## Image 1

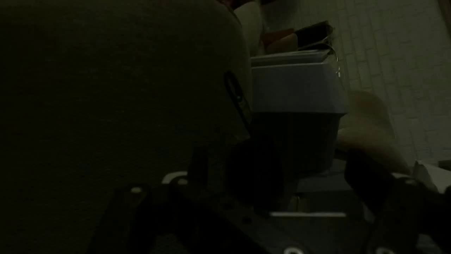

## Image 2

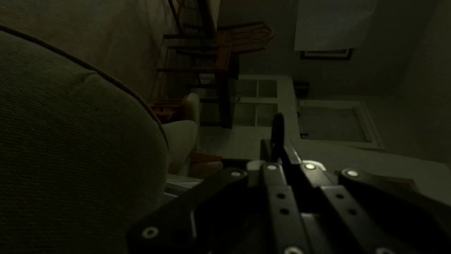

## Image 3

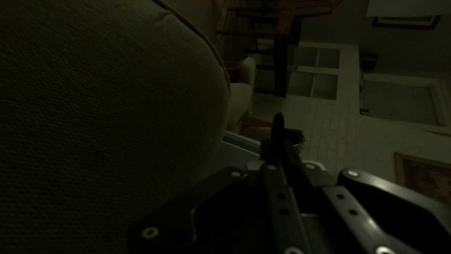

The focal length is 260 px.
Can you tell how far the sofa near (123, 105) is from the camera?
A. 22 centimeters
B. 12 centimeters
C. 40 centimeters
A.
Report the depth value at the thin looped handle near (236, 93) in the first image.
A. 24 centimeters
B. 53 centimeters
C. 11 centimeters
A.
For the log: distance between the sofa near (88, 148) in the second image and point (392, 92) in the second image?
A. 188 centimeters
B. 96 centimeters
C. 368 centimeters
C.
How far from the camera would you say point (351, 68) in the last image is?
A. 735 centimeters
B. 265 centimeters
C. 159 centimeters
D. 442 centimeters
B.
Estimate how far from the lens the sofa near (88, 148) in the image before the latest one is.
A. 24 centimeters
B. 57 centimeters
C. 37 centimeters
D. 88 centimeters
A.
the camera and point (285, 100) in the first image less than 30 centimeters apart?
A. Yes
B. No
B.
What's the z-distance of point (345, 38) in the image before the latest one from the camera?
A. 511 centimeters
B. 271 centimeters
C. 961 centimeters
B.
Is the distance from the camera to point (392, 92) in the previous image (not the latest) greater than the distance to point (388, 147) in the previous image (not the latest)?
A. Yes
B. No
A.
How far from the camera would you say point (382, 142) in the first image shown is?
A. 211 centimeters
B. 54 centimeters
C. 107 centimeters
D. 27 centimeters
C.
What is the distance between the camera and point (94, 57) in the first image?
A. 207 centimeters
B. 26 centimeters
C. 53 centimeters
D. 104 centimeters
B.
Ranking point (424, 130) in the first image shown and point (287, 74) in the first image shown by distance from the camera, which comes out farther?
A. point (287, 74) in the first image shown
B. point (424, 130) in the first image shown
B.
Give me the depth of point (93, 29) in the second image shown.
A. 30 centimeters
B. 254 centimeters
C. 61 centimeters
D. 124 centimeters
D.
